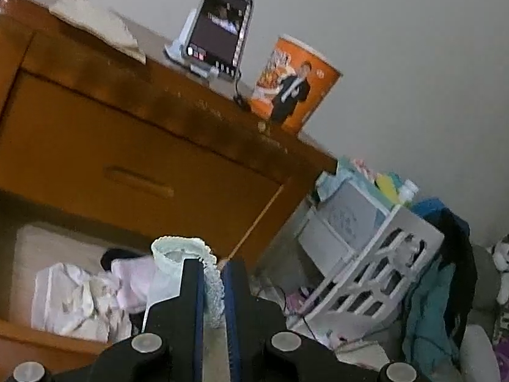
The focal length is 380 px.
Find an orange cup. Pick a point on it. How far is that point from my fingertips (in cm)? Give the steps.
Where the fingertips would meet: pixel (207, 270), depth ≈ 13.1 cm
Orange cup: pixel (296, 76), depth ≈ 48.4 cm
Ahead = object depth - fingertip depth = 48.4 - 13.1 = 35.3 cm
Right of the fingertips ≈ 11.9 cm
Down from the fingertips ≈ -16.3 cm
Straight-line distance = √(ahead² + right² + down²) = √(35.3² + 11.9² + (-16.3)²) = 40.7 cm
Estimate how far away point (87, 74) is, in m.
0.365
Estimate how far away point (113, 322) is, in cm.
44.6
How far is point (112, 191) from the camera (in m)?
0.453
